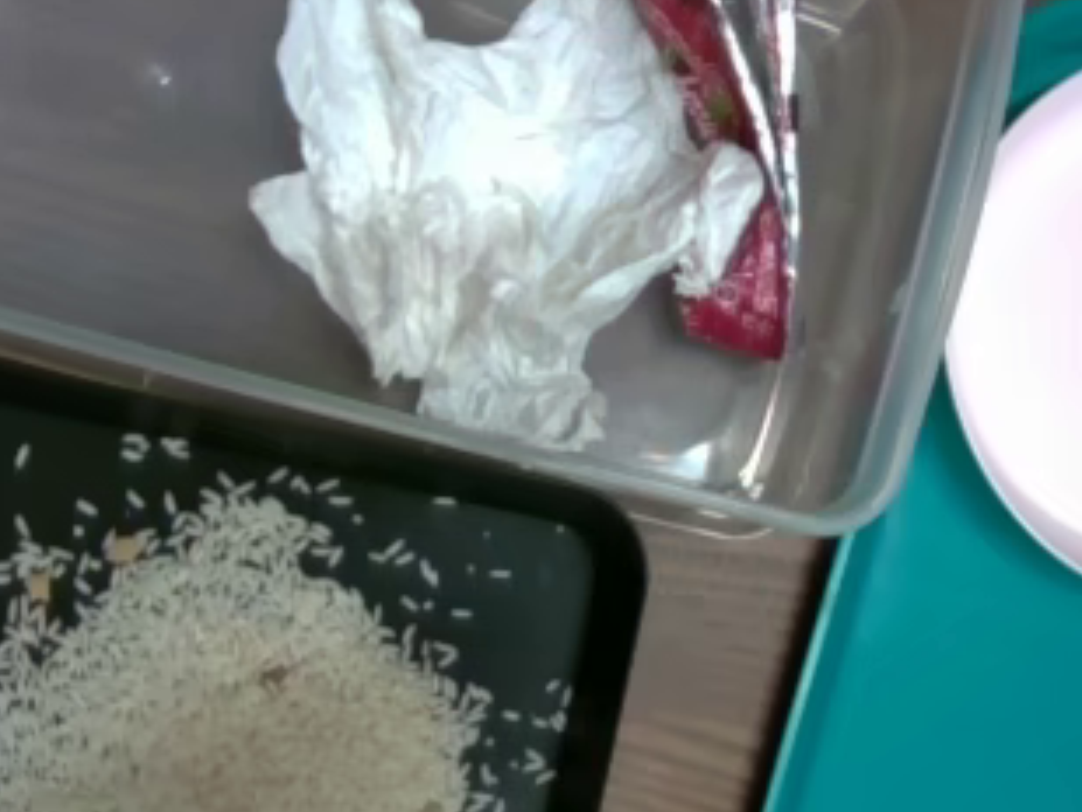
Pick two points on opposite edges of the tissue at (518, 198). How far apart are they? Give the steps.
True size ≈ 12.5 cm
Opposite edges: (301, 146), (730, 250)
Apparent size = √((730 - 301)² + (250 - 146)²) = 441 px
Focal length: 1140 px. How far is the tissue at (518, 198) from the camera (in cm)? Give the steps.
Depth = focal length · true size / apparent size = 1140 · 12.5 / 441 = 32.3 cm
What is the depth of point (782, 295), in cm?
33.0
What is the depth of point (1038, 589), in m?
0.390
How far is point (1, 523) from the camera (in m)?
0.332
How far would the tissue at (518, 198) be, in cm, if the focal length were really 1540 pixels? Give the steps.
Depth = focal length · true size / apparent size = 1540 · 12.5 / 441 = 43.7 cm
